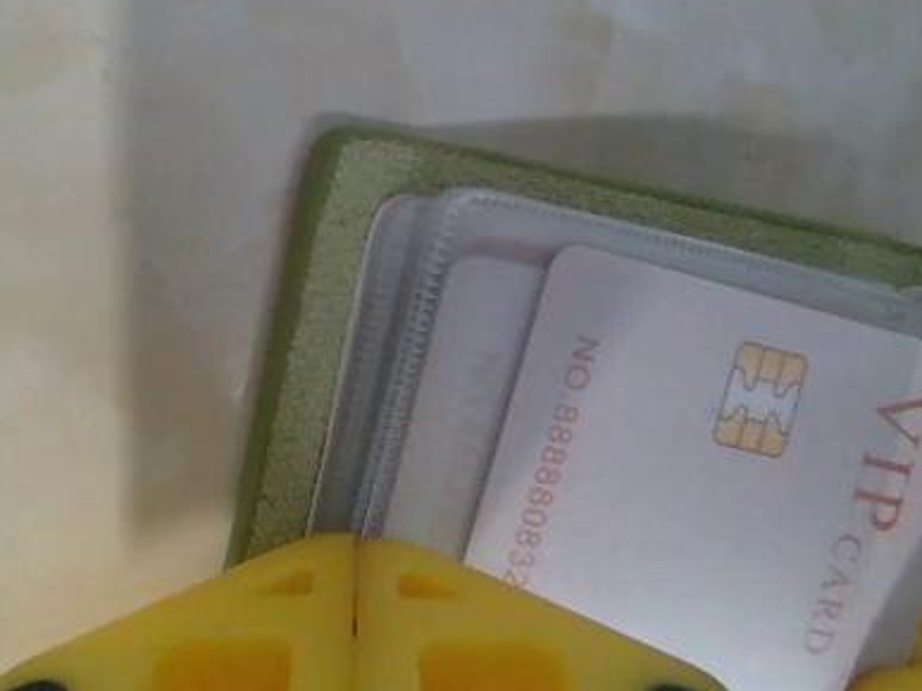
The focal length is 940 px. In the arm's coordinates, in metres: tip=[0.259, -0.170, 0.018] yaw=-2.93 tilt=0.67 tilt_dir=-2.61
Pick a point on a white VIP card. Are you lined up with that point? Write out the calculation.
White VIP card: pixel (720, 475)
Where the gripper would land if lowered straight down: (310, 550)
Offset right in the image ≈ 0.035 m
Offset up in the image ≈ 0.009 m
Image right, in the arm's axes = (cos(yaw), sin(yaw)) = (cos(-2.93), sin(-2.93)) = (-0.978, -0.210)
Image up, in the arm's axes = (-sin(yaw), cos(yaw)) = (0.210, -0.978)
Move = offset right × image right + offset up × image up = 0.035 × (-0.978, -0.210) + 0.009 × (0.210, -0.978) = (-0.032, -0.016) m
New position = tip + move = (0.259, -0.170) + (-0.032, -0.016) = (0.227, -0.186) m
Length of the move = √((-0.032)² + (-0.016)²) = 0.036 m
Lined up (within 0.02 m)? 0.036 ≥ 0.02, so no
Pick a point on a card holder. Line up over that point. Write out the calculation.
Card holder: pixel (306, 308)
Where the gripper would land if lowered straight down: (310, 550)
Offset right in the image ≈ -0.002 m
Offset up in the image ≈ 0.028 m
Image right, in the arm's axes = (cos(yaw), sin(yaw)) = (cos(-2.93), sin(-2.93)) = (-0.978, -0.210)
Image up, in the arm's axes = (-sin(yaw), cos(yaw)) = (0.210, -0.978)
Move = offset right × image right + offset up × image up = -0.002 × (-0.978, -0.210) + 0.028 × (0.210, -0.978) = (0.008, -0.027) m
New position = tip + move = (0.259, -0.170) + (0.008, -0.027) = (0.267, -0.197) m
Length of the move = √(0.008² + (-0.027)²) = 0.028 m
Lined up already (within 0.02 m)? 0.028 ≥ 0.02, so no
